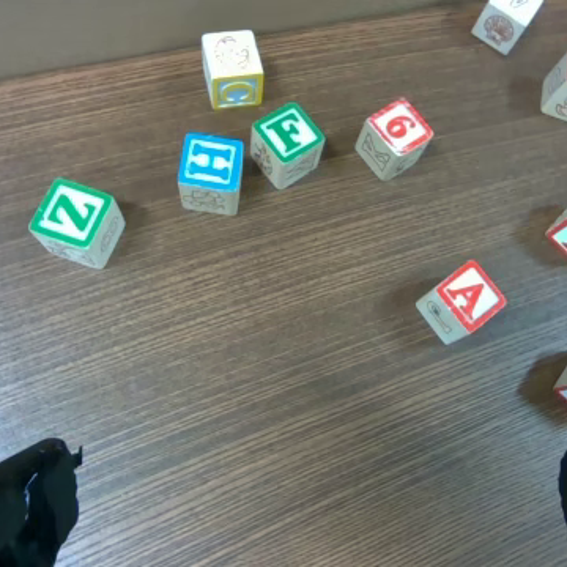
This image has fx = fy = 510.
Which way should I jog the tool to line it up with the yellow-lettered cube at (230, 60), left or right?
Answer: left
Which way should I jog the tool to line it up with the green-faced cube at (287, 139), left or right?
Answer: left
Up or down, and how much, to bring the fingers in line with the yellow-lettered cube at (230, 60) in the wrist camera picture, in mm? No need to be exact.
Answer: up: 59 mm
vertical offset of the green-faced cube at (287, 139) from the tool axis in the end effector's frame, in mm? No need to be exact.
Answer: up: 21 mm
